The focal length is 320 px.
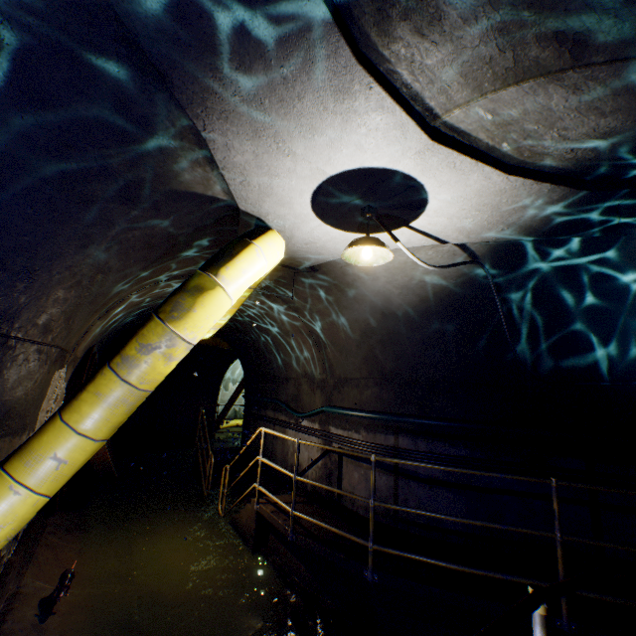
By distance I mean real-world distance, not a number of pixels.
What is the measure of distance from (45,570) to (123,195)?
5.05 m

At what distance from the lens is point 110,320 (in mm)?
5742

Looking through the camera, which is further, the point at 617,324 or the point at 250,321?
the point at 250,321

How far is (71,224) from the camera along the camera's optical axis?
2662 mm

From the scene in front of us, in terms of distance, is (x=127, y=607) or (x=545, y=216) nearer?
(x=545, y=216)

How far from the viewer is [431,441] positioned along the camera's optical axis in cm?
489

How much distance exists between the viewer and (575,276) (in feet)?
13.0

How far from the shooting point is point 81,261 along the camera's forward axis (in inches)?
120

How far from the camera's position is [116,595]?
420 cm

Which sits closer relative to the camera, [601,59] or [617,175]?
[601,59]

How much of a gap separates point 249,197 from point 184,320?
1387mm

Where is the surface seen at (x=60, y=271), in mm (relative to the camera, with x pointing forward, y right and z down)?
(2895, -2347, -421)

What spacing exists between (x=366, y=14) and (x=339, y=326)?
4517 mm

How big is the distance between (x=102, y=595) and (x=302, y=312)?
5007 millimetres

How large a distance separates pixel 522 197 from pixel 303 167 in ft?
6.34

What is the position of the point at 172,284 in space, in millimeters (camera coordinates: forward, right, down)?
(5801, -2656, -607)

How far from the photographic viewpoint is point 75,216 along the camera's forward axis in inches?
104

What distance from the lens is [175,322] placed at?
97.3 inches

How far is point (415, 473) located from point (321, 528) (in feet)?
5.35

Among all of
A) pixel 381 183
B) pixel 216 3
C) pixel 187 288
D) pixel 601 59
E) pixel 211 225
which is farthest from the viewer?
pixel 211 225

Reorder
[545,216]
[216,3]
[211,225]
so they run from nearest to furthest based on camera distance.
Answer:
1. [216,3]
2. [545,216]
3. [211,225]

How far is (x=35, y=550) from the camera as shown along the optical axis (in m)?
4.52

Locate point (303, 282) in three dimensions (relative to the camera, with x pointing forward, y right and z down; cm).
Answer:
(543, -25, -60)
